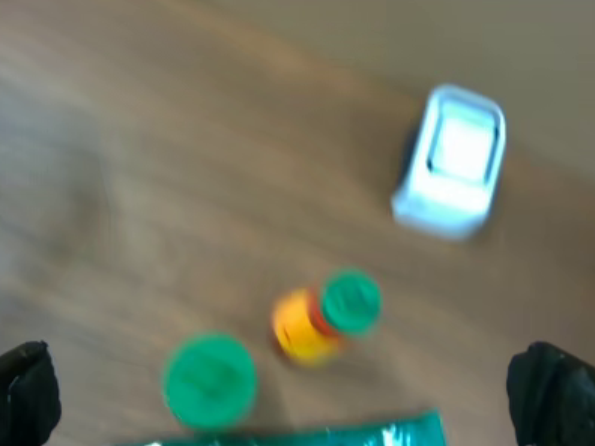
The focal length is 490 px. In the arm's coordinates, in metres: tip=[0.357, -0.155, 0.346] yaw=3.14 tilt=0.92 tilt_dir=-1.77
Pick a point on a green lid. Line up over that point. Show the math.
Green lid: pixel (211, 374)
Where the gripper would land: (185, 409)
Offset right in the image ≈ 0.015 m
Offset up in the image ≈ 0.024 m
Image right, in the arm's axes = (cos(yaw), sin(yaw)) = (cos(3.14), sin(3.14)) = (-1.000, 0.002)
Image up, in the arm's axes = (-sin(yaw), cos(yaw)) = (-0.002, -1.000)
Move = offset right · image right + offset up · image up = 0.015 · (-1.000, 0.002) + 0.024 · (-0.002, -1.000) = (-0.015, -0.024) m
Target = tip + move = (0.357, -0.155) + (-0.015, -0.024) = (0.342, -0.179) m
Distance to move = √((-0.015)² + (-0.024)²) = 0.028 m
Lined up already (within 0.02 m)? 0.028 ≥ 0.02, so no
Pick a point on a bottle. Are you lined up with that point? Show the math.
Bottle: pixel (325, 316)
Where the gripper would land: (185, 409)
Offset right in the image ≈ 0.081 m
Offset up in the image ≈ 0.058 m
Image right, in the arm's axes = (cos(yaw), sin(yaw)) = (cos(3.14), sin(3.14)) = (-1.000, 0.002)
Image up, in the arm's axes = (-sin(yaw), cos(yaw)) = (-0.002, -1.000)
Move = offset right · image right + offset up · image up = 0.081 · (-1.000, 0.002) + 0.058 · (-0.002, -1.000) = (-0.081, -0.058) m
Target = tip + move = (0.357, -0.155) + (-0.081, -0.058) = (0.276, -0.213) m
Distance to move = √((-0.081)² + (-0.058)²) = 0.100 m
Lined up (within 0.02 m)? 0.100 ≥ 0.02, so no
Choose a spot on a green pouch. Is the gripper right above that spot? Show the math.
Green pouch: pixel (401, 443)
Where the gripper would land: (185, 409)
Offset right in the image ≈ 0.195 m
Offset up in the image ≈ -0.023 m
Image right, in the arm's axes = (cos(yaw), sin(yaw)) = (cos(3.14), sin(3.14)) = (-1.000, 0.002)
Image up, in the arm's axes = (-sin(yaw), cos(yaw)) = (-0.002, -1.000)
Move = offset right · image right + offset up · image up = 0.195 · (-1.000, 0.002) + (-0.023) · (-0.002, -1.000) = (-0.195, 0.023) m
Target = tip + move = (0.357, -0.155) + (-0.195, 0.023) = (0.162, -0.132) m
Distance to move = √((-0.195)² + 0.023²) = 0.196 m
Lined up (within 0.02 m)? 0.196 ≥ 0.02, so no
